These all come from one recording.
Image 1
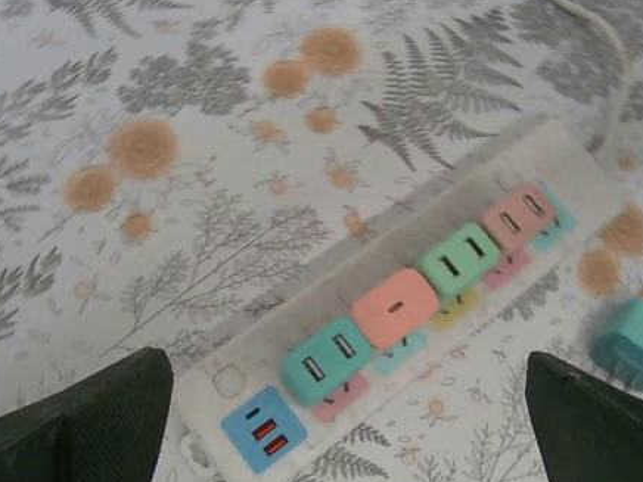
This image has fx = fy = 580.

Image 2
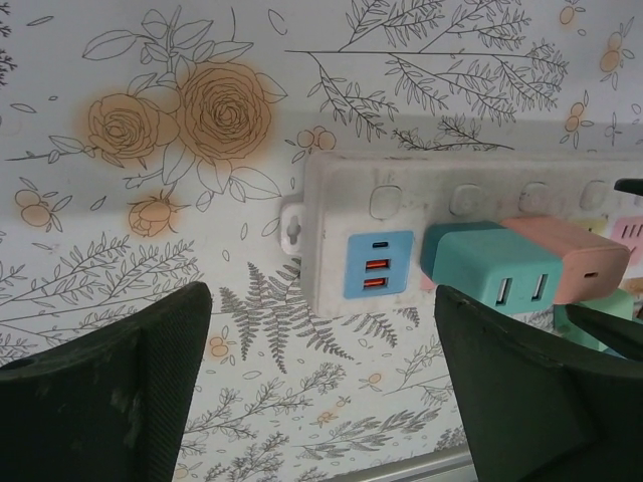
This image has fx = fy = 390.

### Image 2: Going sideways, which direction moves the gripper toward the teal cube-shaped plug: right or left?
right

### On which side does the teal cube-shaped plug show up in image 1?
right

